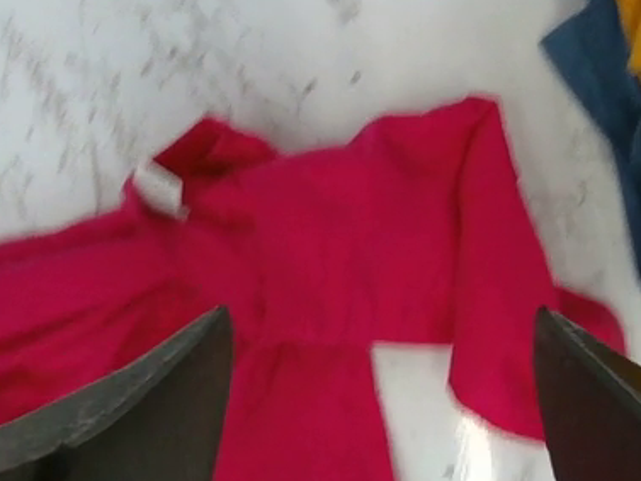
### how much further does the gripper need to advance to be level with the red cloth seen at 395,233
12.3 centimetres

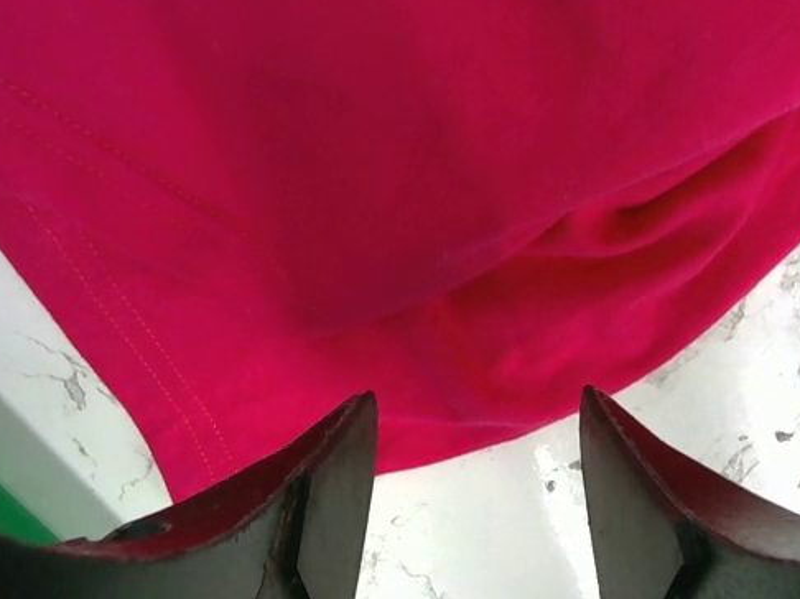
### how much further does the gripper need to advance to be level with the red cloth seen at 461,173
3.9 centimetres

